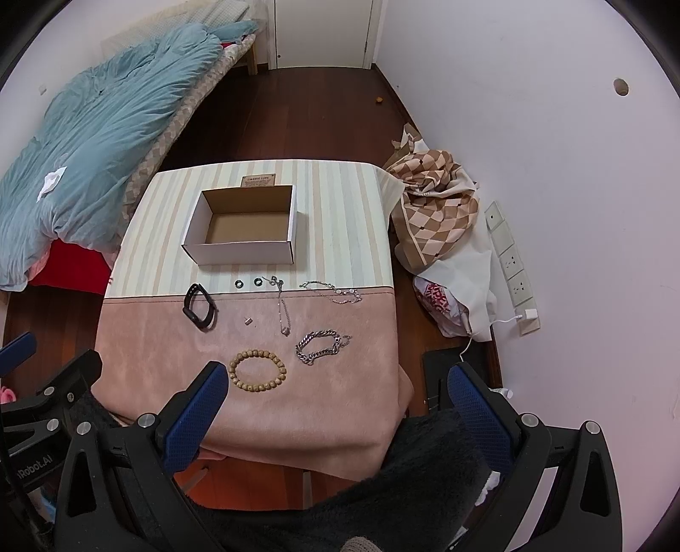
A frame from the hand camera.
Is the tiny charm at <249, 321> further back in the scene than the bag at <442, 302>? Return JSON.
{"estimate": false}
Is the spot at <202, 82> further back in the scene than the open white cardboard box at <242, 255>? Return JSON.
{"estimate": true}
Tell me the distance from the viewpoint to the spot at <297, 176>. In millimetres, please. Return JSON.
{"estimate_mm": 519}
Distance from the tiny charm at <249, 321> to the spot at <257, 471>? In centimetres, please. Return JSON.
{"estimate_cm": 57.8}
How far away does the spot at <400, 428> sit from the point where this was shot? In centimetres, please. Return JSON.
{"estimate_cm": 35.4}
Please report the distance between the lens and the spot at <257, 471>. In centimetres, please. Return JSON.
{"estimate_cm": 63.5}
